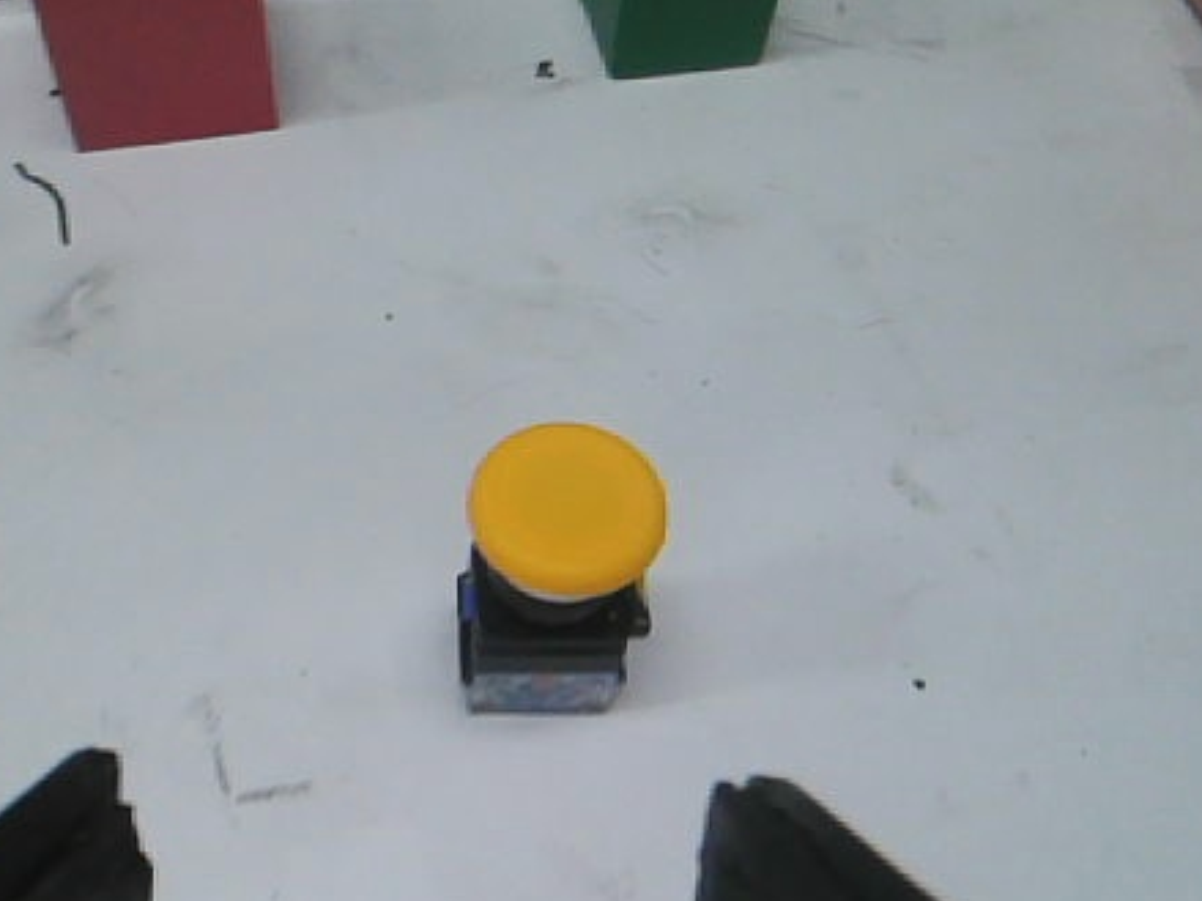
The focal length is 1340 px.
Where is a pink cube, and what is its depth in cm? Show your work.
Position in the image: (154, 36)
Opposite edges: (49, 53), (264, 27)
Span in the image = sqrt((264 - 49)**2 + (53 - 27)**2) = 217 px
True span ~ 5.8 cm
Depth = focal length * true span / span in the image = 1340 * 5.8 / 217 = 35.8 cm
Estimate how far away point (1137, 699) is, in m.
0.320
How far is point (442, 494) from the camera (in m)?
0.341
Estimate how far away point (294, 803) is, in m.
0.302
